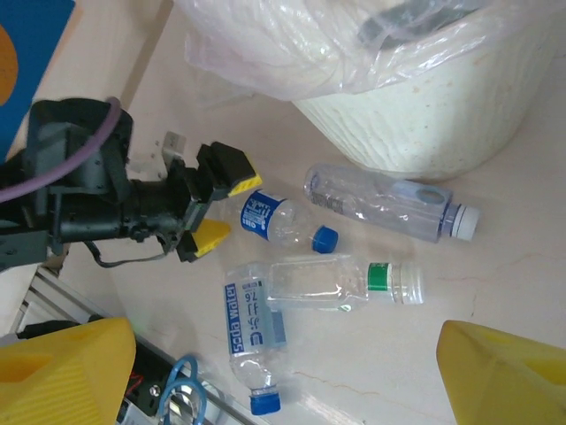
does the white bin at (424, 124) fall within 300 mm of gripper tips
Yes
Fingertips to the small blue-label bottle at (279, 221): how far? Use mm.
304
